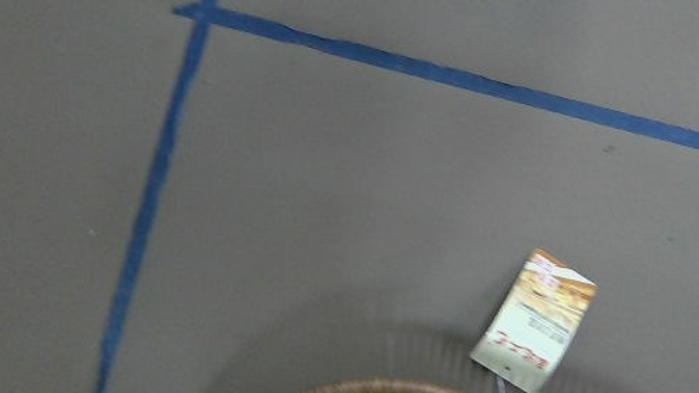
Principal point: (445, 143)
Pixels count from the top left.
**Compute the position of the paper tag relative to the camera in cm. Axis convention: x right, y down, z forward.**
(4.4, 11.0, 35.9)

